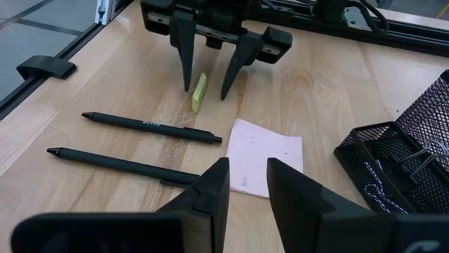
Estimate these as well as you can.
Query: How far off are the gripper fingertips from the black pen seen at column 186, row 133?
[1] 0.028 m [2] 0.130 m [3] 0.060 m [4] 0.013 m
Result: [2]
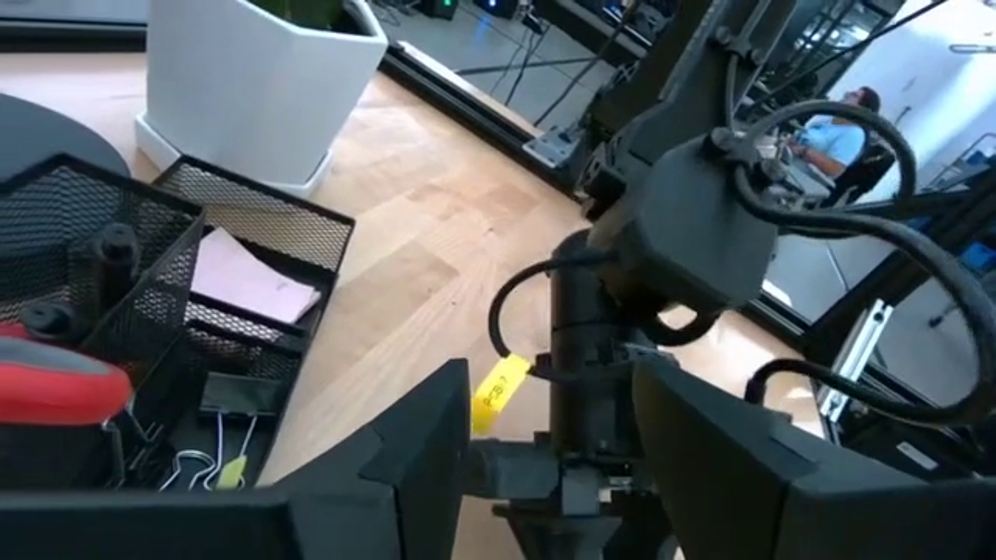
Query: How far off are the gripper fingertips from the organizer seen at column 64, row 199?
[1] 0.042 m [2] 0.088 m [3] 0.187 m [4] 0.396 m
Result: [3]
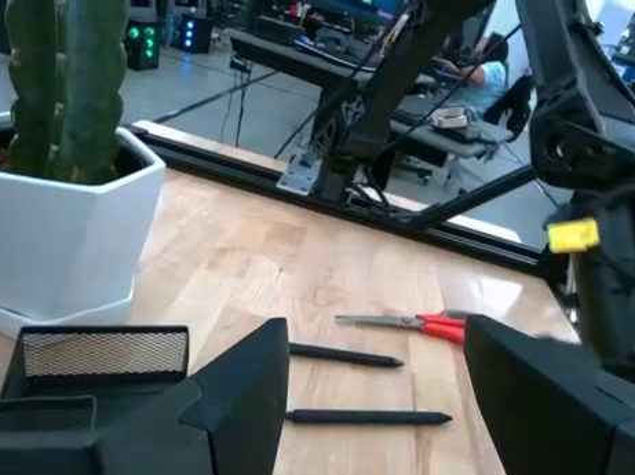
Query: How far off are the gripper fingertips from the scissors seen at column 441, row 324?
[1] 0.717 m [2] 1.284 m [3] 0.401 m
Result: [3]
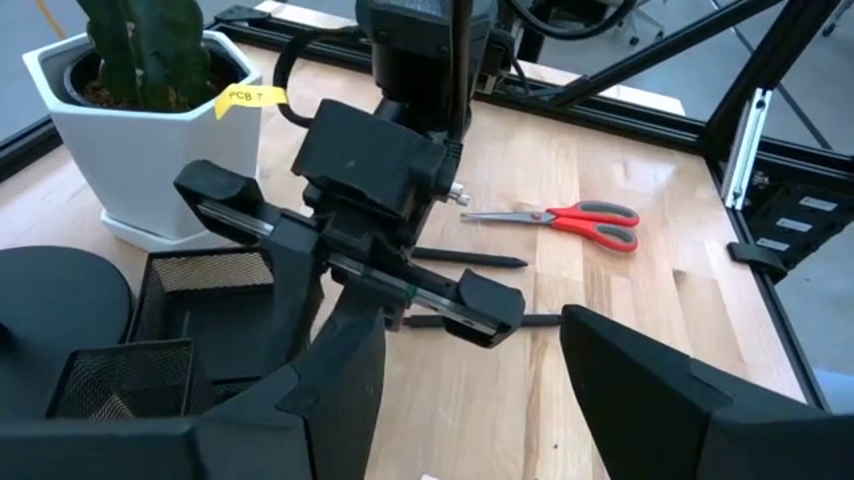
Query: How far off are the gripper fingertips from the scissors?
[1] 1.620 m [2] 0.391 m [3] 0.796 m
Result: [2]
